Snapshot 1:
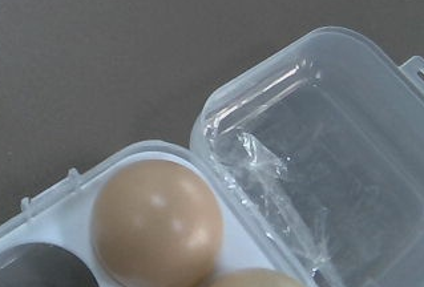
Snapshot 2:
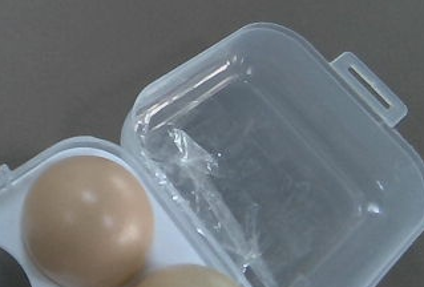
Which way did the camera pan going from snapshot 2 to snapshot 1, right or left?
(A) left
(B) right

(A) left

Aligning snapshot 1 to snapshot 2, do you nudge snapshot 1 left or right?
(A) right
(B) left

(B) left

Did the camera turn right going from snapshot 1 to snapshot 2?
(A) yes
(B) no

(A) yes

